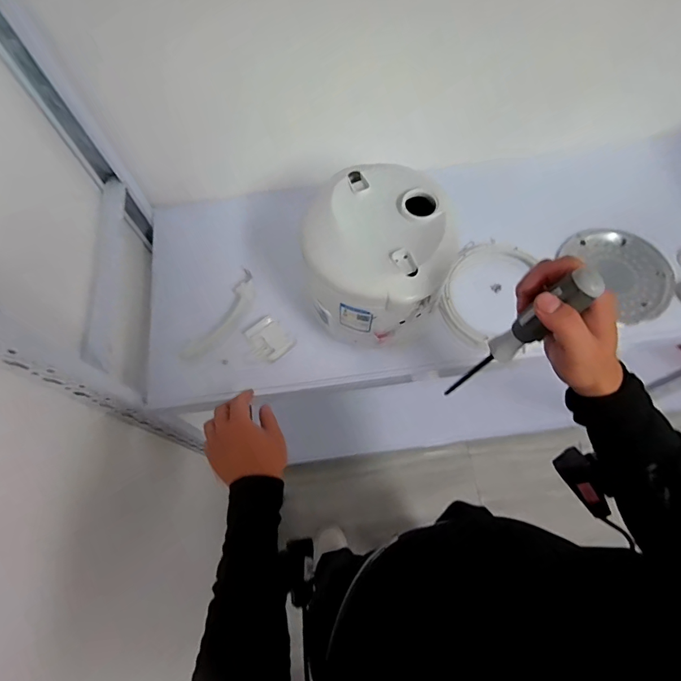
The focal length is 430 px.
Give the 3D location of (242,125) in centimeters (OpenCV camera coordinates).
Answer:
(-21.6, -47.1, 94.2)

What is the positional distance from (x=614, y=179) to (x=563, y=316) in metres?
0.745

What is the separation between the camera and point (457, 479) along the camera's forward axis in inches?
60.66

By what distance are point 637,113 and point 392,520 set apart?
1367mm

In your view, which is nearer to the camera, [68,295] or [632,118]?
[68,295]

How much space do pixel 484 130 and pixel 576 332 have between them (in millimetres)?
862

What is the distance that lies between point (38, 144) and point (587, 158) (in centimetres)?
103.2

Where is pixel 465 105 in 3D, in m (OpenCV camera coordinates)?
(0.295, -0.557, 1.024)

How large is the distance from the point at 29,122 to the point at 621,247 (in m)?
0.938

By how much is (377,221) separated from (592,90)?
74.6cm

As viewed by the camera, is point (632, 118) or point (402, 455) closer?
point (632, 118)

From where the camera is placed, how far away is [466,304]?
755mm

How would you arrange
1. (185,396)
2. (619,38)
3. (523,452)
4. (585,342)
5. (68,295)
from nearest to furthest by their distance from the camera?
(585,342) → (68,295) → (185,396) → (619,38) → (523,452)

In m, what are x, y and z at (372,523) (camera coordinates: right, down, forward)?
(0.114, 0.661, 1.521)

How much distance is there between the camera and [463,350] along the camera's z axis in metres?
0.709

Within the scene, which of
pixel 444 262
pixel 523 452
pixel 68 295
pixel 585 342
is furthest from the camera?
pixel 523 452

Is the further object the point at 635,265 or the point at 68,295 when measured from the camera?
the point at 635,265

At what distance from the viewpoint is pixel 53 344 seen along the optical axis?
530 mm

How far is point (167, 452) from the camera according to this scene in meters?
0.839

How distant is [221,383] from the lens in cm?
72.1

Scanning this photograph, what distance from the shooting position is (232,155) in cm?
95.1

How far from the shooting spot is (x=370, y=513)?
1.535 meters

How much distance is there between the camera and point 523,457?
1.464m
